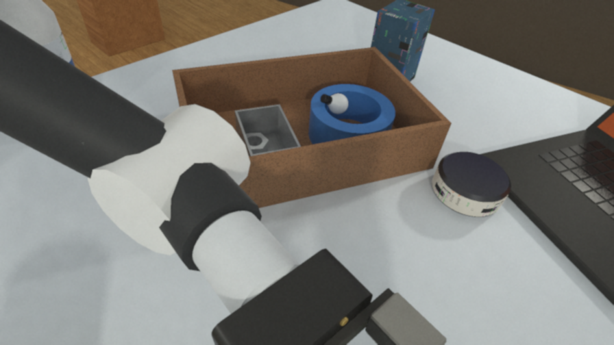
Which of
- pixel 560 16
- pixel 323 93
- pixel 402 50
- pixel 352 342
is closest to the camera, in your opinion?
pixel 352 342

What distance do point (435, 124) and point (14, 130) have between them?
0.399 m

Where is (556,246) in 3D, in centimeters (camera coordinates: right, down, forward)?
(27.8, 8.2, 42.7)

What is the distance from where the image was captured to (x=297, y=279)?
213 millimetres

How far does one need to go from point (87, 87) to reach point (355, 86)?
375mm

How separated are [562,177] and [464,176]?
0.500 ft

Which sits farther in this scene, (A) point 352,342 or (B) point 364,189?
(B) point 364,189

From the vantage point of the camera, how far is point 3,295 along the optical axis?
13.71 inches

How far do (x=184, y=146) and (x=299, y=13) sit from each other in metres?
0.678

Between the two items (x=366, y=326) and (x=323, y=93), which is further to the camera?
(x=323, y=93)

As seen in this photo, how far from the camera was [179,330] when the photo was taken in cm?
33.6

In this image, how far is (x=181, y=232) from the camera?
0.234 m

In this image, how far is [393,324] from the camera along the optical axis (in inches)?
8.09

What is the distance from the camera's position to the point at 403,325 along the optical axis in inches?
8.08

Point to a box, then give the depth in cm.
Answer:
(402, 34), 57.1 cm

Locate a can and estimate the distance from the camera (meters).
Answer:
(471, 183), 0.443 meters

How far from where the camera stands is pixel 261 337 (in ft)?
0.624

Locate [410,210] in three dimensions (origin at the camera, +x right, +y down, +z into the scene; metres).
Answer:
(0.122, 0.045, 0.454)

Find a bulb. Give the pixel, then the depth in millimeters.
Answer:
[335, 103], 509 millimeters

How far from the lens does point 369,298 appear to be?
0.212m
